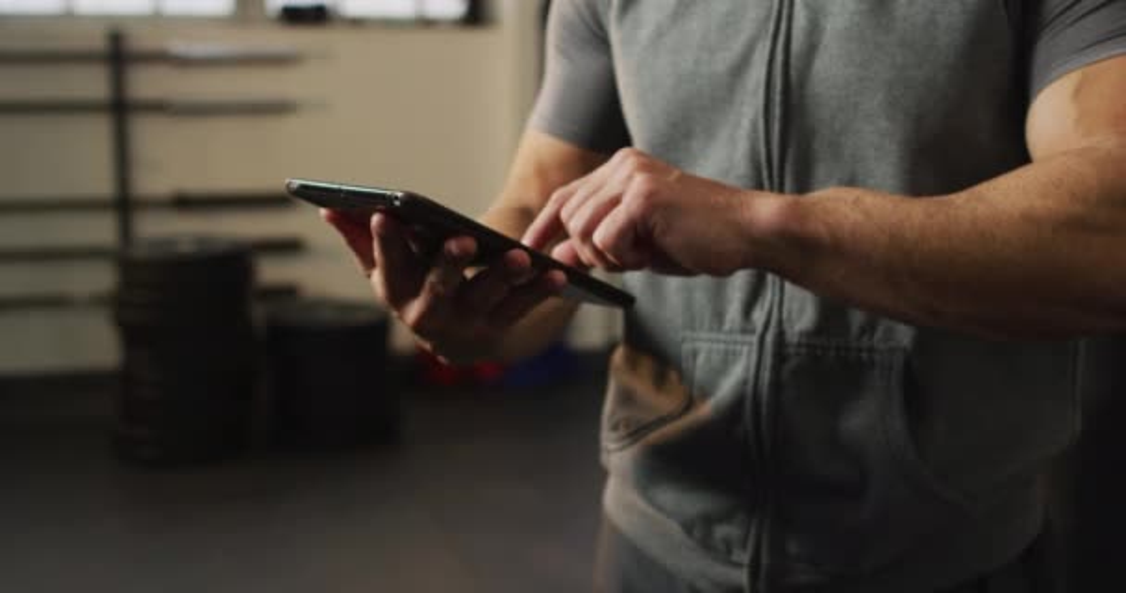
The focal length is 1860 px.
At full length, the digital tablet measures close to 0.25 meters.
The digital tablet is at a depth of 1.28 meters.
